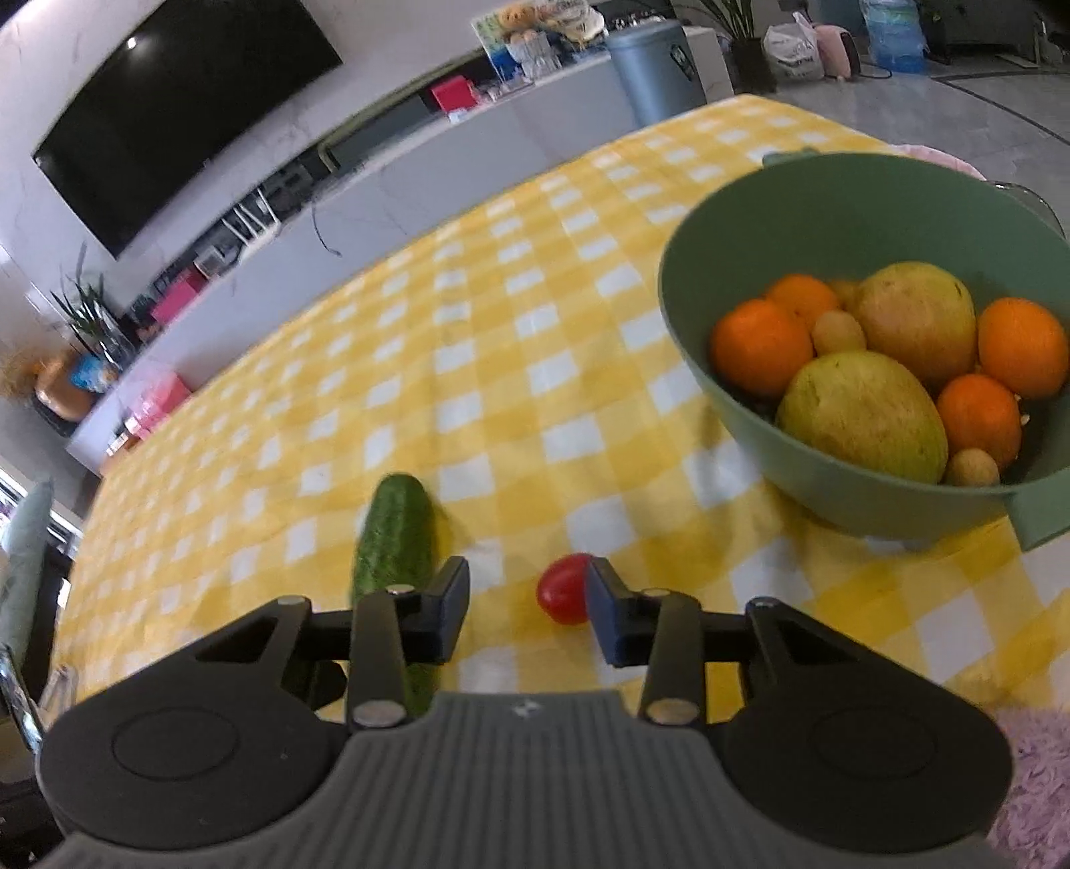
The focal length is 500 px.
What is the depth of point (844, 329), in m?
0.171
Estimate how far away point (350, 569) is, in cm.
27.0
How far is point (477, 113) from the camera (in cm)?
134.4
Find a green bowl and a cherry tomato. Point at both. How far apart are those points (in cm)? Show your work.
Green bowl: pixel (709, 221), depth ≈ 20.1 cm
Cherry tomato: pixel (564, 589), depth ≈ 18.9 cm
Gap across the image ≈ 17.1 cm
Depth gap = 20.1 − 18.9 = 1.2 cm
Straight-line distance = √(gap across the image² + depth gap²) = √(17.1² + 1.2²) = 17.1 cm
